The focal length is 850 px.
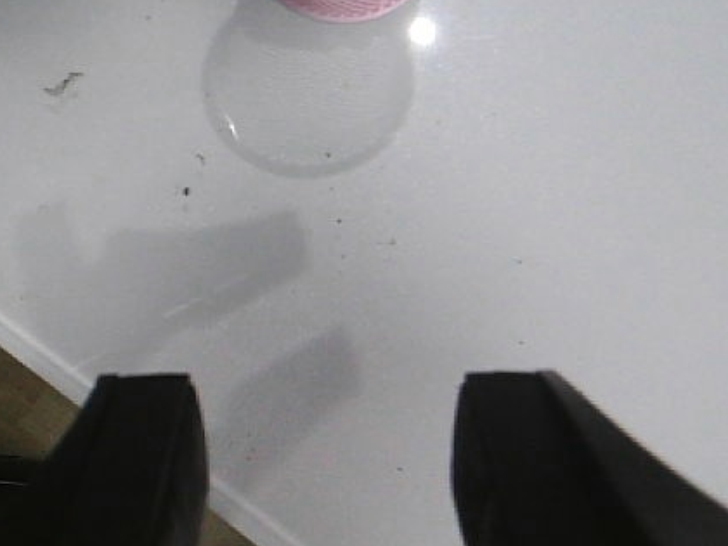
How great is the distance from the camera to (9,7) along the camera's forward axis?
14.71 inches

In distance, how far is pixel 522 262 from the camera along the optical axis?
0.35 metres

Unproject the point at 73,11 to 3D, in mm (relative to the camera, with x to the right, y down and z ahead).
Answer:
(-132, -119, 375)

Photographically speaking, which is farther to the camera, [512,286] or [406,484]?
[512,286]

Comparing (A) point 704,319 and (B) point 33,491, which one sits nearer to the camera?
(B) point 33,491

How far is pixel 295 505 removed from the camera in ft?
1.06

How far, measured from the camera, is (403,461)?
0.33m

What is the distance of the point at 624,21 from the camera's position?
1.272 ft

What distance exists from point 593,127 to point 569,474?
0.983 ft

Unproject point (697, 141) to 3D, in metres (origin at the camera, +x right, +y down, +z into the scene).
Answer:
(0.142, -0.057, 0.373)

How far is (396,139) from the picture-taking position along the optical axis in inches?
14.43

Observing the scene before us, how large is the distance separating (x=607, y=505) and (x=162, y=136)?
30.6 centimetres

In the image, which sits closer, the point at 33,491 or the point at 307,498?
the point at 33,491

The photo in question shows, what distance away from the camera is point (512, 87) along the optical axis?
0.38 metres

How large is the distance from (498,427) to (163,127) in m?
0.29

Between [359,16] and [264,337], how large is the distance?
150 millimetres

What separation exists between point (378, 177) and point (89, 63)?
139mm

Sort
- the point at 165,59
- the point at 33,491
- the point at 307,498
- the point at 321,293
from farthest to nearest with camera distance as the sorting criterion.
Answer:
1. the point at 165,59
2. the point at 321,293
3. the point at 307,498
4. the point at 33,491

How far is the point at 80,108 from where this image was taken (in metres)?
0.36

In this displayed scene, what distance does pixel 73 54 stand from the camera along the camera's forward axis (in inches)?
14.54

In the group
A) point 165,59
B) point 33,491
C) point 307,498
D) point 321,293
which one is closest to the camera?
point 33,491

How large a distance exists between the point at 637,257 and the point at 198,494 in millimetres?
284

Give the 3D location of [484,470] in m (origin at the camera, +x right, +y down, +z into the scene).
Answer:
(0.013, 0.022, 0.100)
